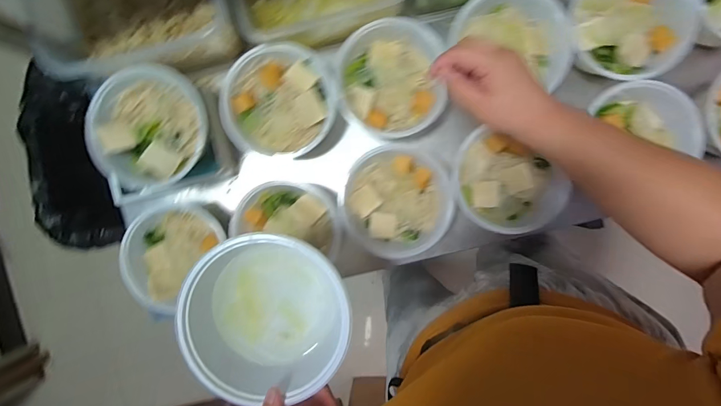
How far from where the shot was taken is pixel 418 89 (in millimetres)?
551

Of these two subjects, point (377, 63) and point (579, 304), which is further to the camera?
point (377, 63)

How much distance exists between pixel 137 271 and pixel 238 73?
352mm

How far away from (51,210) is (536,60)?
1.104 meters

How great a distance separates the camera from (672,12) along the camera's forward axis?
20.08 inches

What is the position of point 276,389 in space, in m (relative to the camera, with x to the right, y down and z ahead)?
(-0.089, 0.197, 0.386)

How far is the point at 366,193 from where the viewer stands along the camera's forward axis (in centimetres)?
56.5

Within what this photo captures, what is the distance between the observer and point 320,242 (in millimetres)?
582

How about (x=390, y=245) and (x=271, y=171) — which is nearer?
(x=390, y=245)

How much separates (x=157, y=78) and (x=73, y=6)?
15.9 centimetres

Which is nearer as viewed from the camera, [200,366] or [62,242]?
[200,366]

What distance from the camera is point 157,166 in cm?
53.0

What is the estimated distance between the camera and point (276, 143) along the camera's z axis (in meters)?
0.573

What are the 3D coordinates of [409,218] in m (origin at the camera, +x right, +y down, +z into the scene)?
(0.076, 0.024, 0.568)

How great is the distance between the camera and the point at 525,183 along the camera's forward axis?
1.792 feet

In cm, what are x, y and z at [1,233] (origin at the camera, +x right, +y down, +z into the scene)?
(-141.0, 12.0, 143.7)

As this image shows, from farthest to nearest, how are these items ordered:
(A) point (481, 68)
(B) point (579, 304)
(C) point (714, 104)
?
1. (C) point (714, 104)
2. (B) point (579, 304)
3. (A) point (481, 68)

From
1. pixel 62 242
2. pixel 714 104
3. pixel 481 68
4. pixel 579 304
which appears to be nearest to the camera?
pixel 481 68

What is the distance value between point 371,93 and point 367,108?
0.070 ft

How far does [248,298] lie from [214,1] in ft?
1.326

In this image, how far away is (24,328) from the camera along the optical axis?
1.481 m

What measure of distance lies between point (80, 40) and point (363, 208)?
49.2 centimetres

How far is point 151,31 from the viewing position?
52.3 cm
